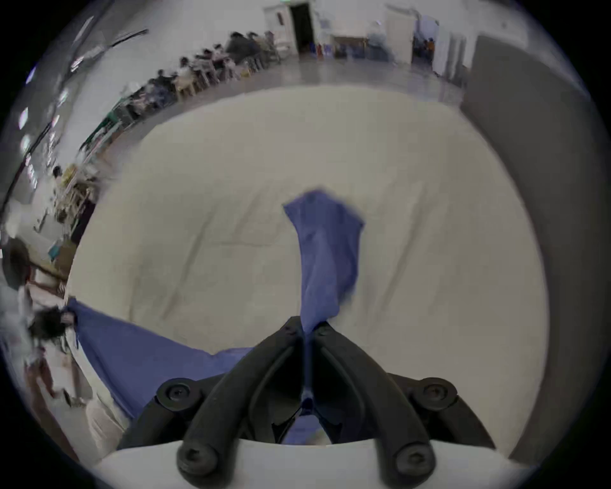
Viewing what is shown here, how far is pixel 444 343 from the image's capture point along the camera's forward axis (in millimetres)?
210

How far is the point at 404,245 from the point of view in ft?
0.936

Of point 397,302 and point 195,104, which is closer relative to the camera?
point 397,302

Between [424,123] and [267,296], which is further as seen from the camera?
[424,123]

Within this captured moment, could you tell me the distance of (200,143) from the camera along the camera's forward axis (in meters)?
0.519

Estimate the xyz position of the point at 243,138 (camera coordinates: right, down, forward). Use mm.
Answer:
(-191, -326, 477)

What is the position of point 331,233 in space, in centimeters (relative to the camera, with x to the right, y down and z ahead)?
(4.5, -2.0, 30.5)

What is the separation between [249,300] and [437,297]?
314 mm

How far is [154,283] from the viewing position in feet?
1.000

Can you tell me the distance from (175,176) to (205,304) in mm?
436

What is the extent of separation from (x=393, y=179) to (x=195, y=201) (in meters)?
0.465

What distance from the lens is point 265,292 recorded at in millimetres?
279

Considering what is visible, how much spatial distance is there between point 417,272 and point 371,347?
144mm

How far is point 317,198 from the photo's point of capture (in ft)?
1.115

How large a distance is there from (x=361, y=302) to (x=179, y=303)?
329 mm

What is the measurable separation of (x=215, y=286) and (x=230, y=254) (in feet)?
0.213

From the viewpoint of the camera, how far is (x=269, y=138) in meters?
0.456

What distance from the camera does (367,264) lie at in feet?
0.921

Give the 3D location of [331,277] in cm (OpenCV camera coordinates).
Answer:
(4.0, 5.0, 27.2)

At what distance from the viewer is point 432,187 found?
0.330 metres

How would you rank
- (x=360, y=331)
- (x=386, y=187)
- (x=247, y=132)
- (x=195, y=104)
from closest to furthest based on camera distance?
(x=360, y=331) < (x=386, y=187) < (x=247, y=132) < (x=195, y=104)

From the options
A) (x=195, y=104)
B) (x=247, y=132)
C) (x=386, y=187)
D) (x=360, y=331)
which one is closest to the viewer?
(x=360, y=331)

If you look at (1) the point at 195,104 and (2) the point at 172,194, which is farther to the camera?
(1) the point at 195,104
